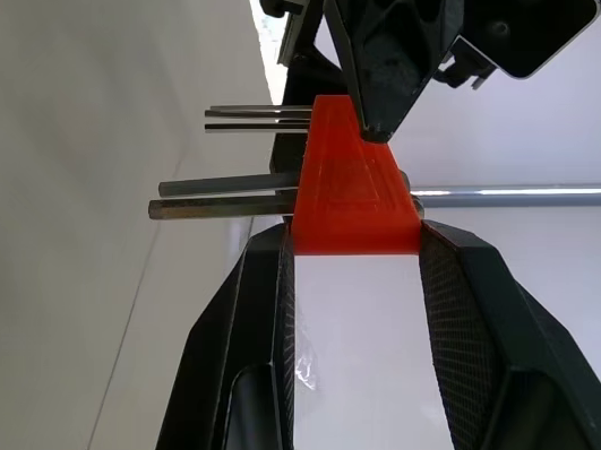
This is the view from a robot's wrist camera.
Distance between the spot at 446,273 and the spot at 473,34 please
Measure in metres.
=> ~0.104 metres
I want to know how far the spot at 446,273 is from the camera. Measure in metres.
=> ~0.080 metres
What's the camera depth reading for the spot at 473,34, in metres?
=> ~0.148 metres
Is the spot at 333,181 less than 0.2 metres out from the lens?
=> Yes
Checking: how far is the spot at 462,293 from my camera right now, in metres?
=> ~0.072 metres
